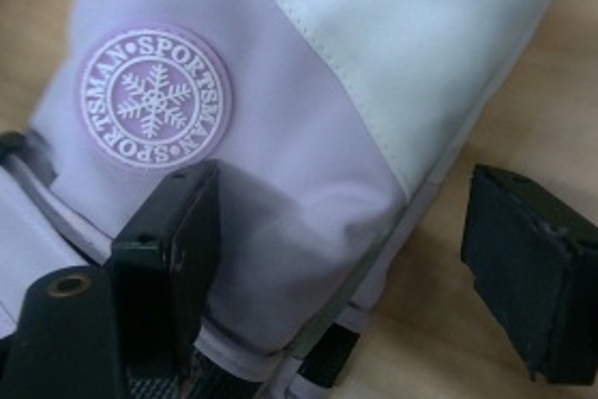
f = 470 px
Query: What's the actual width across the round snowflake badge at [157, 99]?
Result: 3.2 cm
